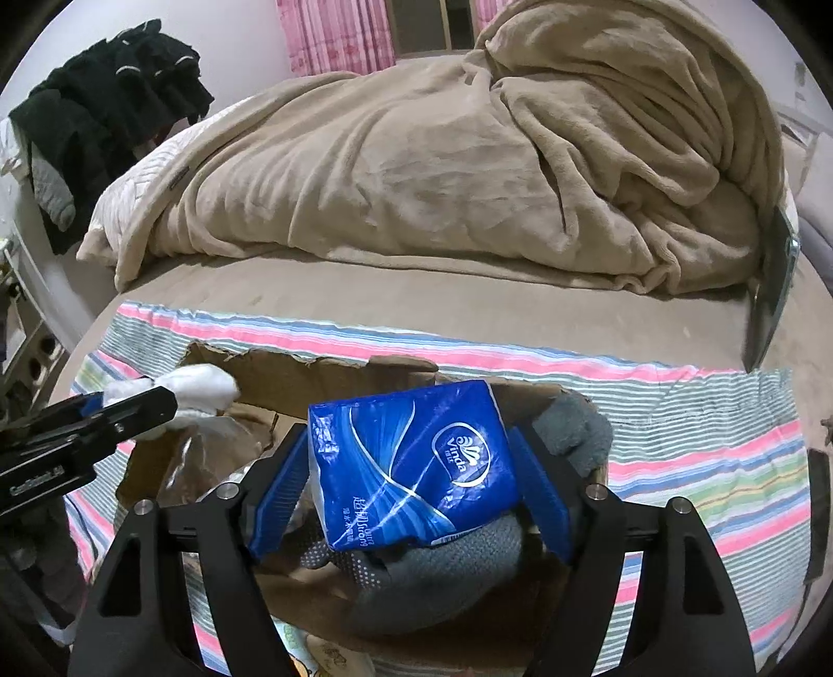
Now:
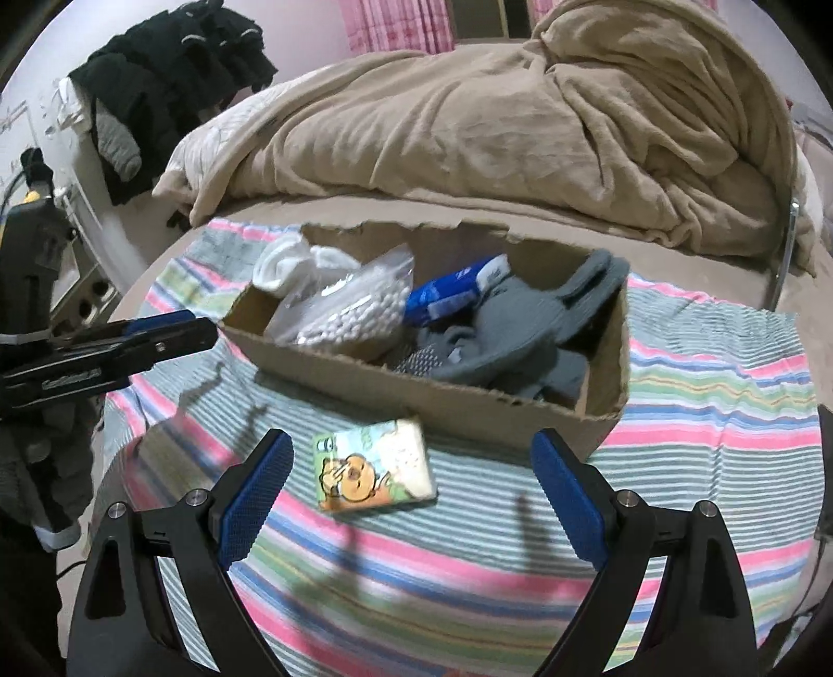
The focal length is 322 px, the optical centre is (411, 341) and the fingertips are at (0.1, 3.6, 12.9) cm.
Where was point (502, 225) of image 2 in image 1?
[426, 364]
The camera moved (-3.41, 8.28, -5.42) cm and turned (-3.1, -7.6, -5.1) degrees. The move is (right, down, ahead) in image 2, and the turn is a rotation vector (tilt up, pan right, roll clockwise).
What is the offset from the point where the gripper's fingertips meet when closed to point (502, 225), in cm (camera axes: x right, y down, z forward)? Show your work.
In image 1: (426, 364)
Lens distortion: too large to triangulate
Estimated depth: about 20.3 cm
Right of the camera: about 6.2 cm
Down from the camera: about -7.9 cm
From the fingertips = (right, down, depth) - fingertips = (6.2, -7.9, 20.3) - (0.1, 3.6, 12.9) = (6.1, -11.5, 7.4) cm
Would the fingertips close on that exact spot? no
